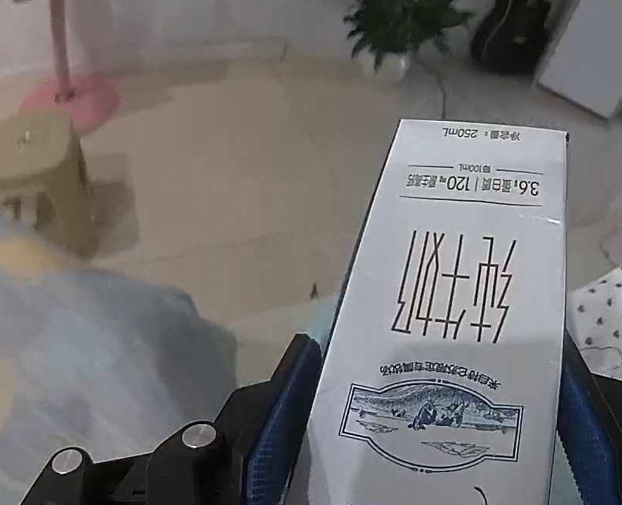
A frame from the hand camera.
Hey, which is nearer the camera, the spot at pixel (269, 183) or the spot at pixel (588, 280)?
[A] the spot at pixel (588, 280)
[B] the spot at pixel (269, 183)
A
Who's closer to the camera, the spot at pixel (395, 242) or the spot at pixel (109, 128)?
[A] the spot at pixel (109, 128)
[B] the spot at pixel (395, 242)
B
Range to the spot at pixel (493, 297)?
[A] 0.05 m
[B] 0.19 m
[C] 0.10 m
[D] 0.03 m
C
